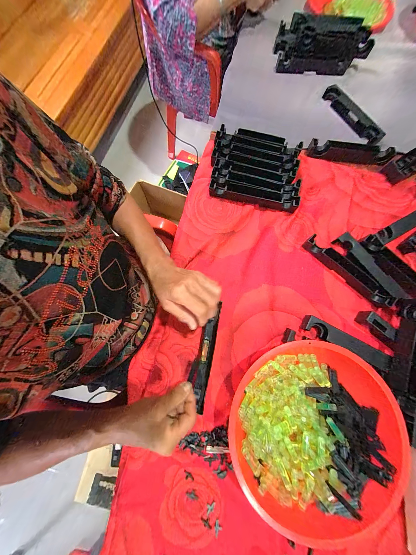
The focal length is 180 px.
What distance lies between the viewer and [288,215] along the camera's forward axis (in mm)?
403

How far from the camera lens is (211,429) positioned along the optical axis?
1.048 feet

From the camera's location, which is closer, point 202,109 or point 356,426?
point 356,426

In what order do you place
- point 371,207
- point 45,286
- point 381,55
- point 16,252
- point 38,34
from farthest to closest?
point 38,34 → point 381,55 → point 371,207 → point 45,286 → point 16,252

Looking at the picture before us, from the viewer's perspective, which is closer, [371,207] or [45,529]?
[371,207]

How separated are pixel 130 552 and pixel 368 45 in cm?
123.1

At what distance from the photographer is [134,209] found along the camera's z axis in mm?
338

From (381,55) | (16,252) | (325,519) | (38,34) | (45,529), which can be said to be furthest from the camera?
(38,34)

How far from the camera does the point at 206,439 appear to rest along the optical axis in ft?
1.044

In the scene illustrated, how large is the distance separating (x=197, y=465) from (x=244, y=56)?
3.632 feet

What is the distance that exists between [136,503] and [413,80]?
1198mm

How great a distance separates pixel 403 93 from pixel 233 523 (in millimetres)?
1098

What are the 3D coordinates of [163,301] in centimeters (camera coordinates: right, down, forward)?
(-6.8, 3.7, 27.5)

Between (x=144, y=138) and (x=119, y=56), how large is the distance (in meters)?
0.372

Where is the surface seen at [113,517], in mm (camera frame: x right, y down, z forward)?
(-159, 405, 304)

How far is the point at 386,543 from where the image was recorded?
292mm

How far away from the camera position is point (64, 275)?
0.193 m

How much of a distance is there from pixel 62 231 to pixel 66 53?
171.9cm

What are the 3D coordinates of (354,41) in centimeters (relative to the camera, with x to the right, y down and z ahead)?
(43.4, -69.8, 53.4)

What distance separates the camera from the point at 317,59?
1.821 feet

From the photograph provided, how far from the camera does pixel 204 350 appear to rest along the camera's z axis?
0.347m

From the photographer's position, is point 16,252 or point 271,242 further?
point 271,242

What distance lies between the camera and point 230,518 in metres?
0.297
